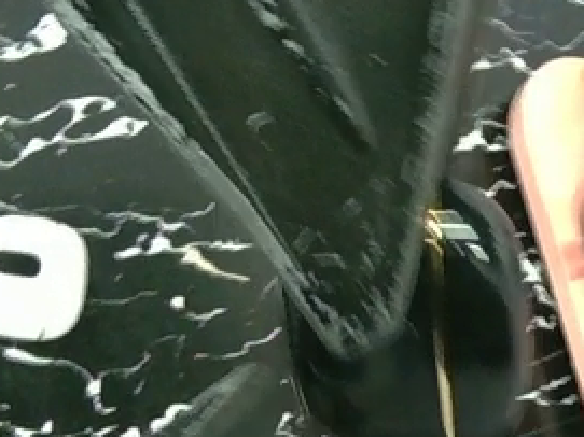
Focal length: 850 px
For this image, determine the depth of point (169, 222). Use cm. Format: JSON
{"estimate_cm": 43.7}
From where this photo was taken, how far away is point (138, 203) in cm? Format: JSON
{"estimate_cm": 43.6}
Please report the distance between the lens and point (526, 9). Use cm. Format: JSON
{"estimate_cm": 65.7}
